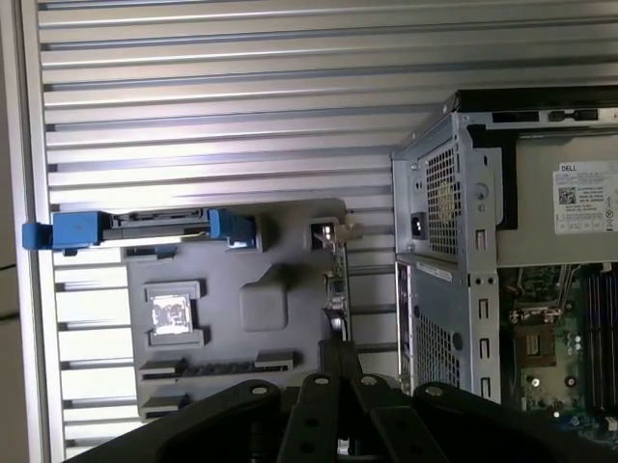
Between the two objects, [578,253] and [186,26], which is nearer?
[578,253]

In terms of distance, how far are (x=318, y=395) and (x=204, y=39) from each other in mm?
377

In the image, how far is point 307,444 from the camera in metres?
0.08

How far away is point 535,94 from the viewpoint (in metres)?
0.21

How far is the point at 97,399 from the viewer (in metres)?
0.38

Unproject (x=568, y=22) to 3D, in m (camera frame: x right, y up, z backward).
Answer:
(0.255, 0.210, -0.372)

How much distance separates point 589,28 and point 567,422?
15.29 inches

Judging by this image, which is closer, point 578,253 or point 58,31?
point 578,253

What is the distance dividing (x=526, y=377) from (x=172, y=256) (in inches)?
14.40

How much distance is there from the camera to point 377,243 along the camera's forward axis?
379 mm

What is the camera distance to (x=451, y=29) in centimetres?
37.4

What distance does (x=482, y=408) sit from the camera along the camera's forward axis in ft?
0.32

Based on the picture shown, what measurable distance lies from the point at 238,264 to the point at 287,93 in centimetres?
17.6

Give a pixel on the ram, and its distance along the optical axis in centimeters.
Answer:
(218, 367), 36.7 centimeters

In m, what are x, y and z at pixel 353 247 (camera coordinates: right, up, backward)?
(0.044, -0.012, -0.379)

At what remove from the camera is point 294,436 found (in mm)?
80

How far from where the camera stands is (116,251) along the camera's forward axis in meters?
0.38
